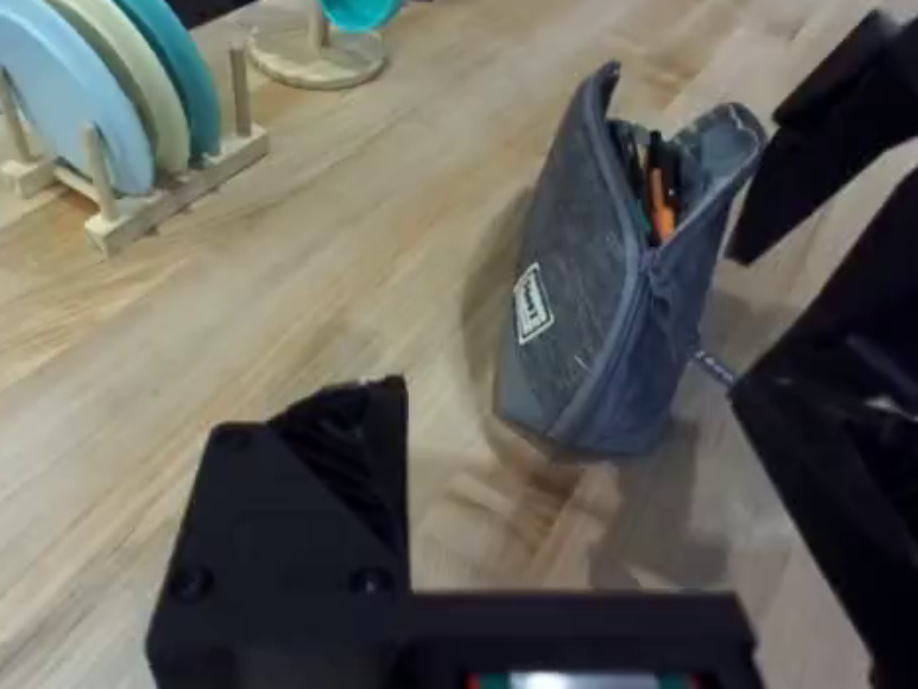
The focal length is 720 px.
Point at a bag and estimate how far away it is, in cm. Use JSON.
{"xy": [595, 334], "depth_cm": 29.4}
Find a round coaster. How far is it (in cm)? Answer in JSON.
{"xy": [314, 66], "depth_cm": 50.8}
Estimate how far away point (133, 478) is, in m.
0.300
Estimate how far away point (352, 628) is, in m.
0.093
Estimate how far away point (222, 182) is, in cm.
42.7
